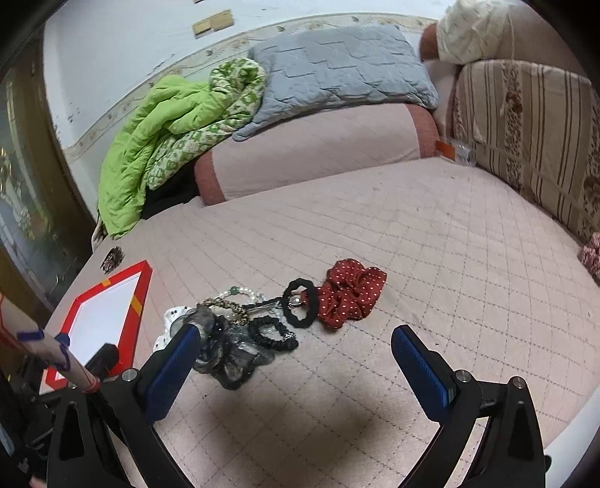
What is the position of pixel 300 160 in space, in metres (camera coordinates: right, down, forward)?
(0.013, -0.281, 0.618)

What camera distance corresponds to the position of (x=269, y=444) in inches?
5.89

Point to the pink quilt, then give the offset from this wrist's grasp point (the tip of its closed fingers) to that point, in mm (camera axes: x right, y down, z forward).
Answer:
[431, 244], offset (197, -58, 166)

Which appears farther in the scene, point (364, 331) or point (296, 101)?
point (296, 101)

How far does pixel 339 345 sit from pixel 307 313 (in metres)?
0.050

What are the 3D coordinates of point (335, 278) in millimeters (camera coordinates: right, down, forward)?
(43, 22, 254)

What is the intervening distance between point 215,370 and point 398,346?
6.84 inches

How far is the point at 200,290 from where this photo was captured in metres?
0.348

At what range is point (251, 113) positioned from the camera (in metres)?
0.581

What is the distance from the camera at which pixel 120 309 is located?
34.1cm

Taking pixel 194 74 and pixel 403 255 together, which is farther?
pixel 194 74

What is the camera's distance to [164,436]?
0.159m

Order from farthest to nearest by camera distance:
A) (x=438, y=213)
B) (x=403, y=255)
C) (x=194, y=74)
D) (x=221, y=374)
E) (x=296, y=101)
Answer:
(x=194, y=74), (x=296, y=101), (x=438, y=213), (x=403, y=255), (x=221, y=374)

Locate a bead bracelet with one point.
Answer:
[240,290]

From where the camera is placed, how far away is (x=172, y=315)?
0.746ft

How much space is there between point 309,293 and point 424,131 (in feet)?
2.119

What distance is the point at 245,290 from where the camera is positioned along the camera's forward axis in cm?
31.8

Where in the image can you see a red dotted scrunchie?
(351, 293)

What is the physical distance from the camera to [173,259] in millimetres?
450

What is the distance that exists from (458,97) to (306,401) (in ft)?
2.674
